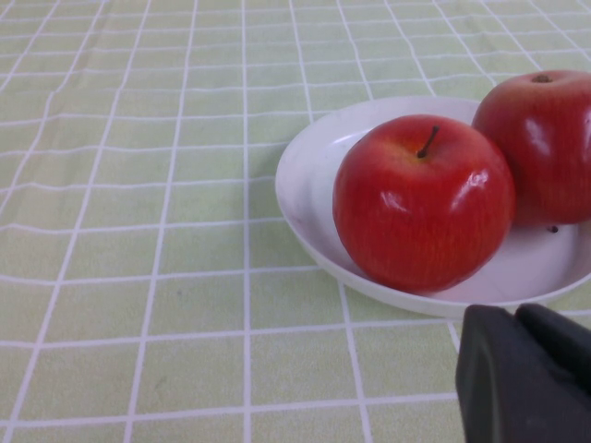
**Question:** Judging from the image, how far is the point at column 577, row 217 from the white plate at column 314, row 167 in meters?
**Answer:** around 0.153 metres

**Question:** How far off is the point at column 172, row 164 from whoever took this picture in meters?
**Answer:** around 0.373 metres

**Question:** what depth is the white plate at column 314, row 167 at
Use meters.
**Answer:** around 0.356 metres

**Question:** What's the distance to the point at column 391, row 25 from the camera position in meters?
**Answer:** around 0.535 metres

**Question:** Distance between the point at column 391, row 25 and the point at column 517, row 425 please
Use meters.
**Answer:** around 0.522 metres

**Question:** What is the direct line distance between the point at column 234, row 196 and the point at column 142, row 71 in meters?
**Answer:** around 0.194 metres

**Question:** Give me the range from the camera to the point at column 577, row 217. Use meters.
**Answer:** around 0.280 metres

